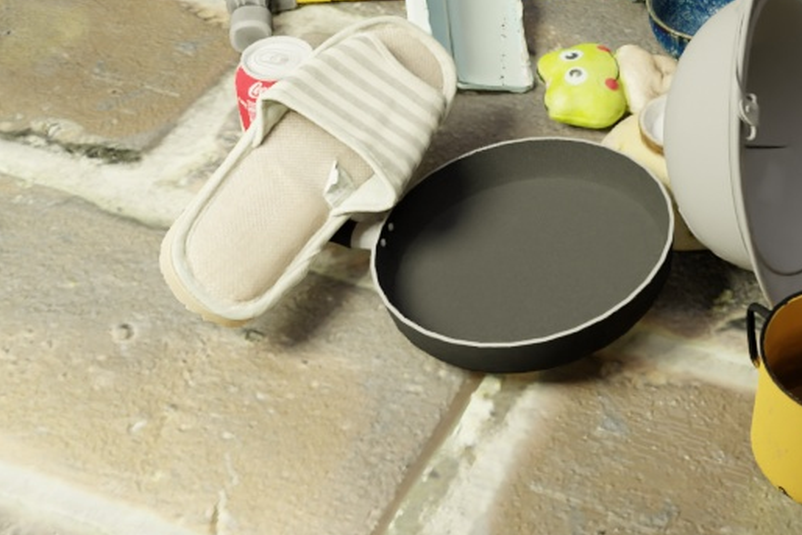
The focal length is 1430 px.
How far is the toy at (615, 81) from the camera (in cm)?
114.3
